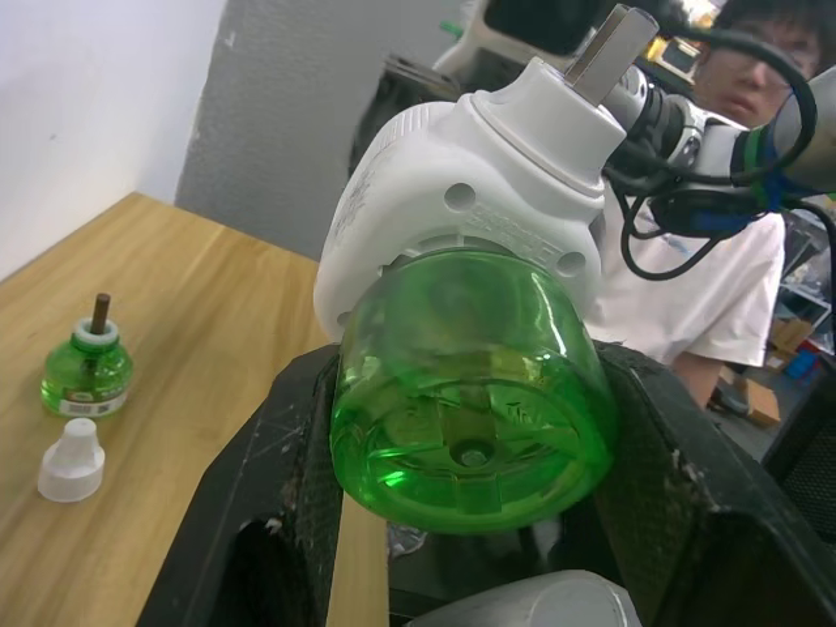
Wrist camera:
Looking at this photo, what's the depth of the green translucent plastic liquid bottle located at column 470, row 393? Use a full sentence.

The green translucent plastic liquid bottle located at column 470, row 393 lies at roughly 70 mm from the camera.

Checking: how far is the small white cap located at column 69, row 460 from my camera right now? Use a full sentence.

The small white cap located at column 69, row 460 appears at a camera distance of 244 mm.

